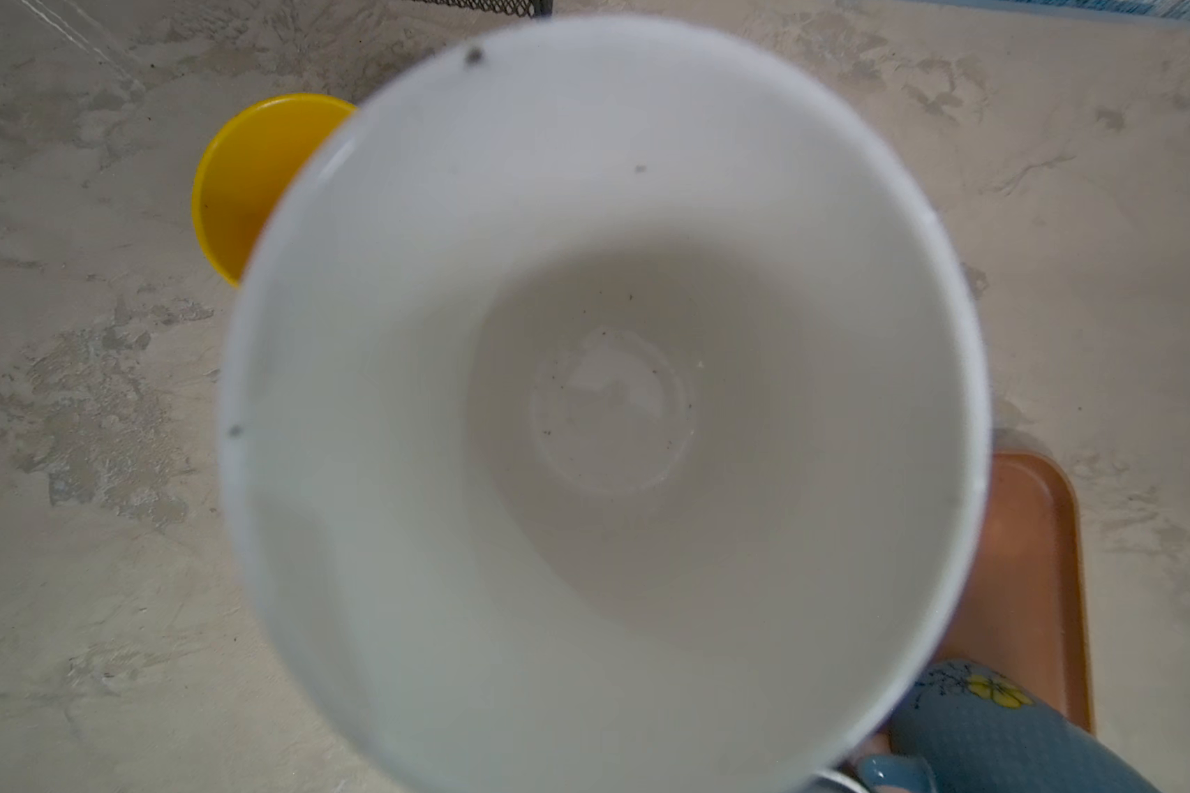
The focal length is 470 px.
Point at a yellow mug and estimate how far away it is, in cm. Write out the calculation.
Pixel: (267, 140)
Endpoints: (201, 247), (304, 93)
Size in the image = √((304 - 201)² + (247 - 93)²) = 185 px
Physical size ≈ 6.9 cm
Depth = focal length · physical size / size in the image = 470 · 6.9 / 185 = 17.5 cm
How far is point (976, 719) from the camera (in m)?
0.236
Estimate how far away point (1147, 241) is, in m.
0.319
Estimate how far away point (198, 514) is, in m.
0.260
